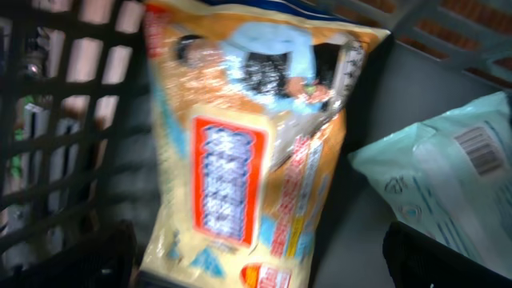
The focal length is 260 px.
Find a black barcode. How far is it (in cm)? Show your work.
Location: (475, 141)
Endpoints: (468, 130), (495, 170)
Span in the image = √((495 − 468)² + (170 − 130)²) = 48 px
Actual span ≈ 2.5 cm
Distance from the camera = focal length × actual span / span in the image = 260 × 2.5 / 48 = 13.5 cm
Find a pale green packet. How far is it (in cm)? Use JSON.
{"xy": [436, 167], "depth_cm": 14.3}
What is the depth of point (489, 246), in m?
0.142
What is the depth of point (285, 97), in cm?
12.7
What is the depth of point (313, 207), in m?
0.144
